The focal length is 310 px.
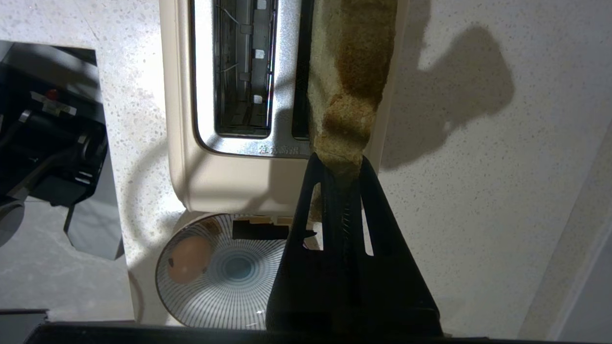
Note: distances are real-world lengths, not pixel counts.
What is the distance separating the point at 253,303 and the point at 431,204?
257 millimetres

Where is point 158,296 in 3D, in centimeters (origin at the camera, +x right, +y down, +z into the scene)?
(-18.3, 15.5, 38.5)

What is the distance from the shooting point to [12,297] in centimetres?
118.0

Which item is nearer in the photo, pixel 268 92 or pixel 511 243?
pixel 268 92

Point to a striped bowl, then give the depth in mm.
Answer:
[223,299], 377 mm

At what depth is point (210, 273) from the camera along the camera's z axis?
355 millimetres

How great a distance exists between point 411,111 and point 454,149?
0.255ft

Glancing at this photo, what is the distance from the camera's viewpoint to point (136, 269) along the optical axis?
37.3cm

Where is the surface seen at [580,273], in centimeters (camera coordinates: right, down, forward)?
(38.8, 14.4, 43.5)

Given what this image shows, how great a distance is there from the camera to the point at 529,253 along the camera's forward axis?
1.482ft

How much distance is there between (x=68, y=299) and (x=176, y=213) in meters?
1.25

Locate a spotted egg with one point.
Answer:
[189,258]

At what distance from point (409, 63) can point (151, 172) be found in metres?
0.30

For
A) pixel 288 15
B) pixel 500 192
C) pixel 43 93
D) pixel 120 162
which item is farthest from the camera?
pixel 43 93

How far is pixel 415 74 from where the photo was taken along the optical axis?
34.0 centimetres

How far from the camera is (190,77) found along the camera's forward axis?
0.16m

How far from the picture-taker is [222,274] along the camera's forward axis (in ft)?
1.19

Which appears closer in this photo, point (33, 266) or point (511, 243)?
point (511, 243)

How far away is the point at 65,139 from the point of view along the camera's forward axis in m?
0.85
